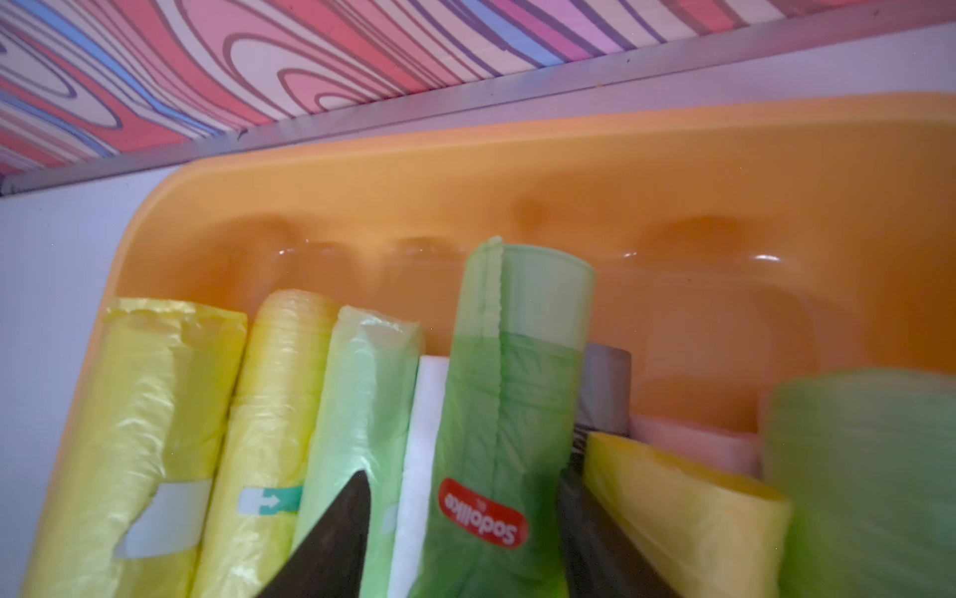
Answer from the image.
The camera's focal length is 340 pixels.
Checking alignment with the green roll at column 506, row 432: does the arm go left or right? right
